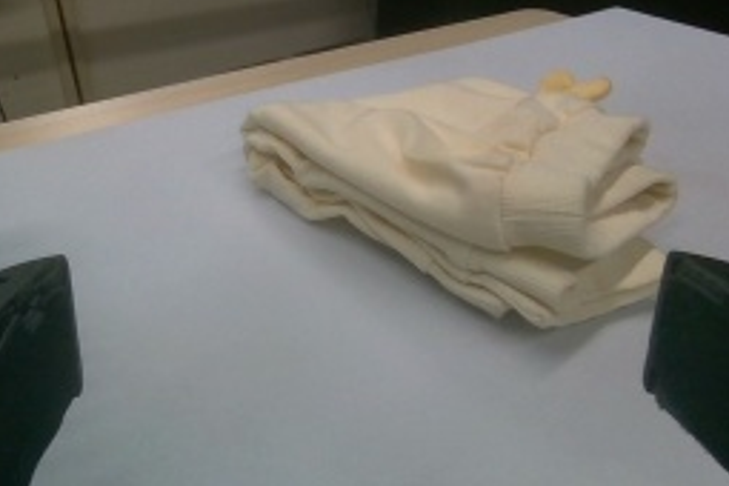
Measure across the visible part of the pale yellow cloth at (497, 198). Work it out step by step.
True size ≈ 19.1 cm
Endpoints: (248, 153), (647, 226)
Size in the image = √((647 − 248)² + (226 − 153)²) = 406 px
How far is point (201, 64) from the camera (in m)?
1.604
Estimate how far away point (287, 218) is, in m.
0.319
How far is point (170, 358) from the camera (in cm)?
23.7
